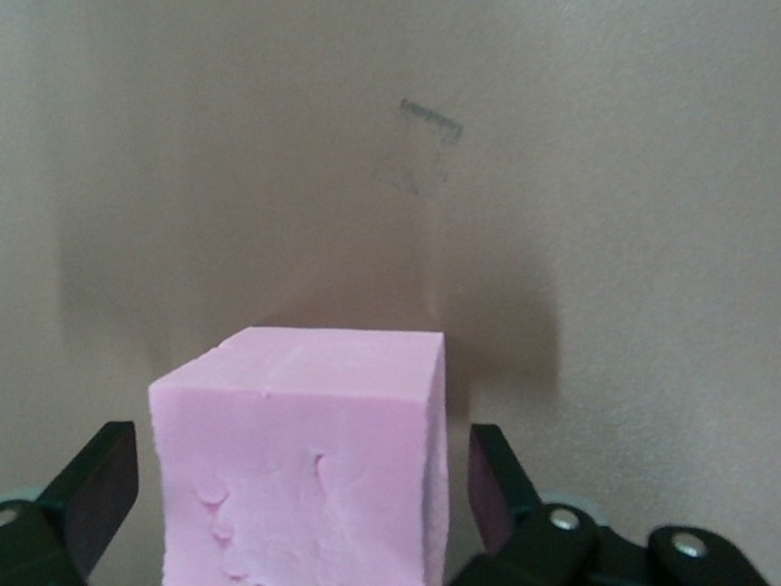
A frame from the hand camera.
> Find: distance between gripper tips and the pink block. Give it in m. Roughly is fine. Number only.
0.05
